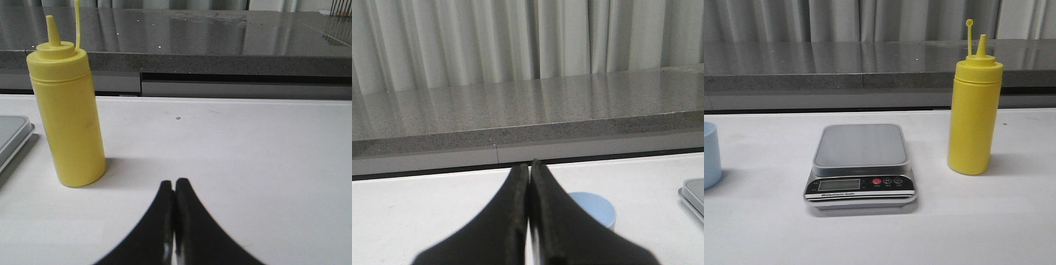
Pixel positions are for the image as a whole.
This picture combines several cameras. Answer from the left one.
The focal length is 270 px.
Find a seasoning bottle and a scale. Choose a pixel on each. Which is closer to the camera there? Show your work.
Seasoning bottle: pixel (67, 113), depth ≈ 29.3 cm
Scale: pixel (12, 138), depth ≈ 37.6 cm
Depths: 29.3 < 37.6
Answer: seasoning bottle
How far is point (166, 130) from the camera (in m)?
0.47
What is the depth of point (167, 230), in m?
0.08
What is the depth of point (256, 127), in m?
0.48
